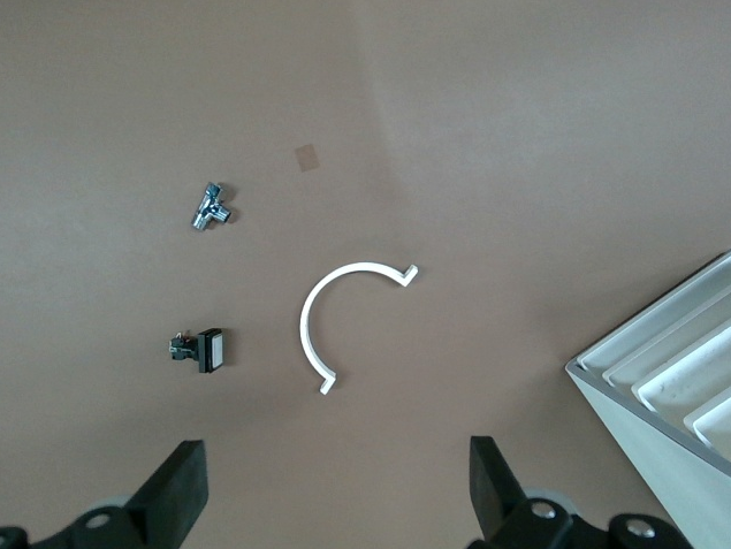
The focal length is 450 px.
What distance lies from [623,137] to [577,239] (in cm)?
14.0

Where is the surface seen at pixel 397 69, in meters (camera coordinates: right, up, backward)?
(0.039, 0.250, -0.543)

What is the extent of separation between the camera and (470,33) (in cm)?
54.2

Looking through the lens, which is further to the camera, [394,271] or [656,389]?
[394,271]

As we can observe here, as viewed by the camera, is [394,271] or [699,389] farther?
[394,271]

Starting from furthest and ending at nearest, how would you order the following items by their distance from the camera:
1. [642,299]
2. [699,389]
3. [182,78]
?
[642,299] → [182,78] → [699,389]

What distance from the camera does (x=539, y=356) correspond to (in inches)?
22.95

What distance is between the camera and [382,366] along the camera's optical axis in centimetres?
57.9

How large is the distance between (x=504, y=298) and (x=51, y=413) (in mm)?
605

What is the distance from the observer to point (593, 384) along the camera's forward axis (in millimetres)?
517

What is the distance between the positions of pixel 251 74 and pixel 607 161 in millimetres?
455

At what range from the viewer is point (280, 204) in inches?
21.85

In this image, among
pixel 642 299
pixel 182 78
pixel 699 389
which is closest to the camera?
pixel 699 389

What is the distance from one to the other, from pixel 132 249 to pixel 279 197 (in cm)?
19.4

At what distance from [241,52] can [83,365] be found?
17.31 inches

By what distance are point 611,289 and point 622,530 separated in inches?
21.73

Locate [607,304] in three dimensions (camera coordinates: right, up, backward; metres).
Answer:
(0.317, -0.039, -0.578)

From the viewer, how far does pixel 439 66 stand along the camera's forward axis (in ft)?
1.786

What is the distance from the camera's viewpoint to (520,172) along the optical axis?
0.559m

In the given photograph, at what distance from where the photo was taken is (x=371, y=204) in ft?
1.831

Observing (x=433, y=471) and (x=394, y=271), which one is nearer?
(x=394, y=271)

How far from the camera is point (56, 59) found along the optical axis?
0.531 m

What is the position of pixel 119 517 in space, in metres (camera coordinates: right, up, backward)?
(-0.059, -0.058, -0.106)
